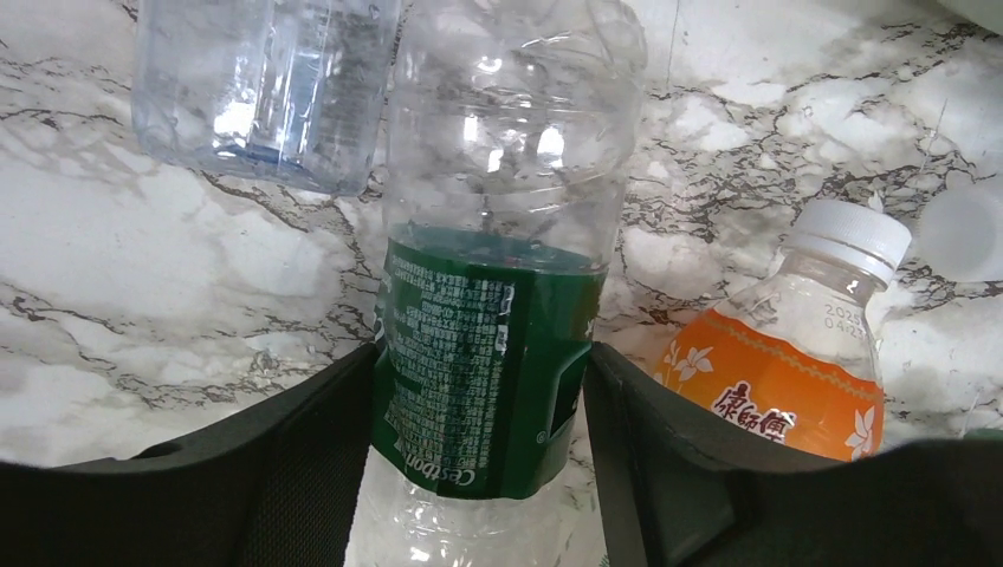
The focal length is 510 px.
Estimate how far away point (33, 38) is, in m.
0.14
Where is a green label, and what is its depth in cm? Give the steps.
Pixel: (485, 319)
Edges: (449, 496), (501, 238)
Size in pixels = √((501 - 449)² + (496 - 238)²) = 263 px
Real size ≈ 6.2 cm
Distance = focal length · real size / size in pixels = 510 · 6.2 / 263 = 12.0 cm
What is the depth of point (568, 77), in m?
0.16
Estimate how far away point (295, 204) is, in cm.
16.2
